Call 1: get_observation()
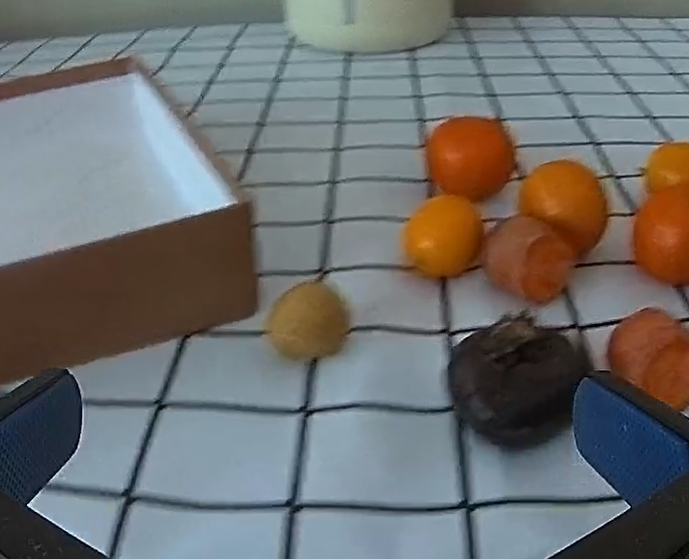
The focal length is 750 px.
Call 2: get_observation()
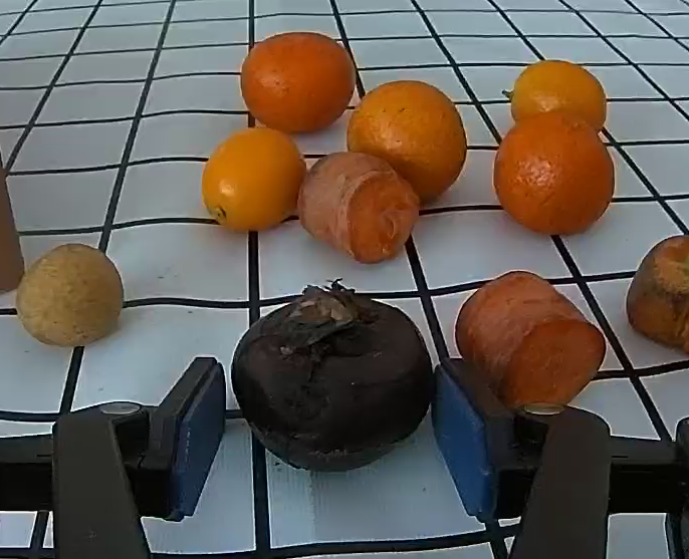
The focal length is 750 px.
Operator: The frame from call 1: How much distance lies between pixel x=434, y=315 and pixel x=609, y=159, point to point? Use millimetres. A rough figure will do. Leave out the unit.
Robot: 165
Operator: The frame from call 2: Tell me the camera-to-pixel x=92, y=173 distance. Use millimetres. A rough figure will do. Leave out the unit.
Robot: 257
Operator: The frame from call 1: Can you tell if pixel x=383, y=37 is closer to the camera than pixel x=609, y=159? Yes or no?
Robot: No.
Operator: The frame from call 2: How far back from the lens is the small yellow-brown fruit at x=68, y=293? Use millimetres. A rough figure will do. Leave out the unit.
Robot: 174
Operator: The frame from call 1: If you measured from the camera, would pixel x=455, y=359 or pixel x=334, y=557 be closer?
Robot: pixel x=334, y=557
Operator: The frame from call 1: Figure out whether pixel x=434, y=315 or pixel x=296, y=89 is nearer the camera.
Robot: pixel x=434, y=315
